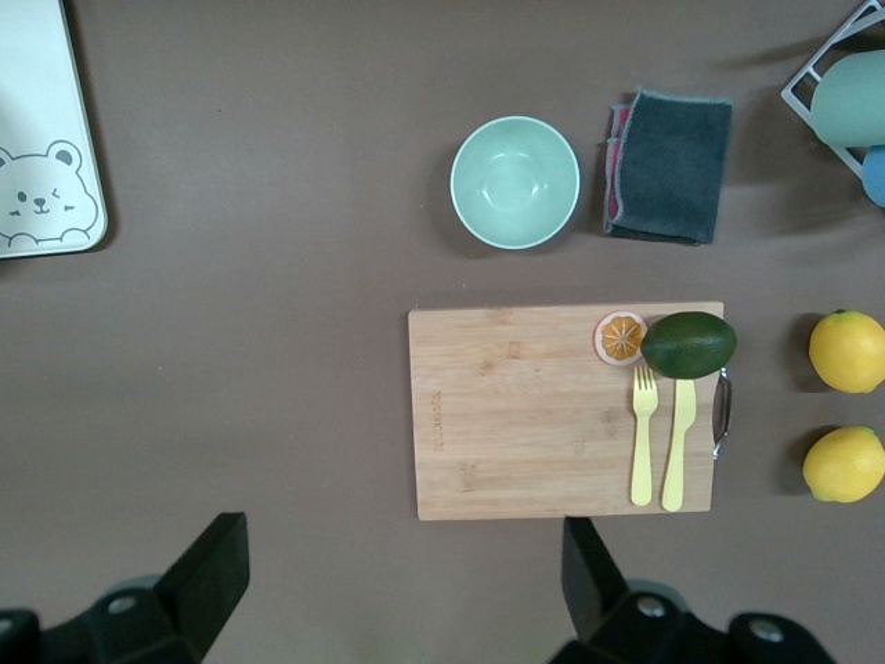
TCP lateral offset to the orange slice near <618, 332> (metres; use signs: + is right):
+0.194
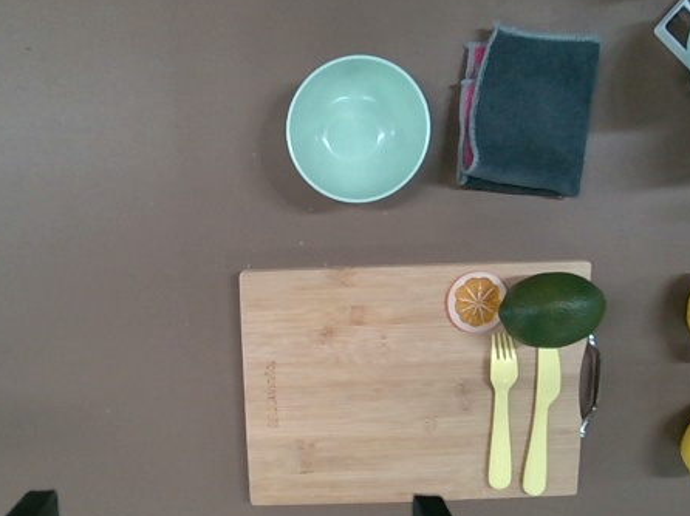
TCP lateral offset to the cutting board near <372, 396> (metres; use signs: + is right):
+0.103
